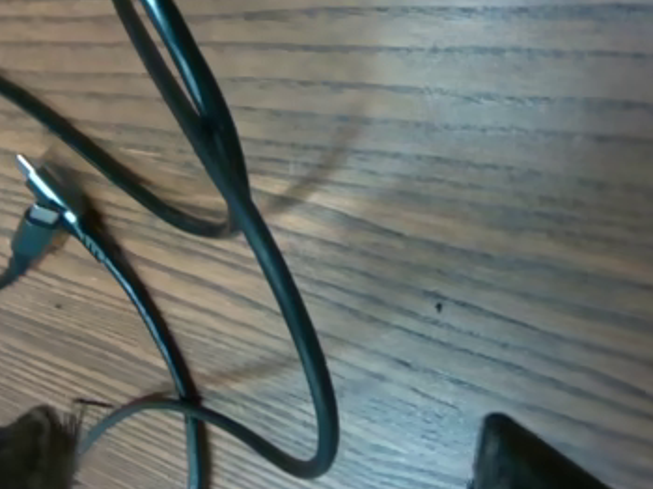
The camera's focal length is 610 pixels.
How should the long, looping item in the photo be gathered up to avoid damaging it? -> Coil it loosely without sharp bends or hard tugs on its ends.
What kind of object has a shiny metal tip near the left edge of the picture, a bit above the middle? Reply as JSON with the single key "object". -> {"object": "cable connector"}
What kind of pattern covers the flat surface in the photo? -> Dark, streaky wood grain
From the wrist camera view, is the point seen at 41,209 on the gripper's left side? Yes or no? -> yes
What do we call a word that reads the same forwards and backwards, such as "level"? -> A word that reads the same in both directions is called a palindrome.
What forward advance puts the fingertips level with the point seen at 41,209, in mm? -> 108
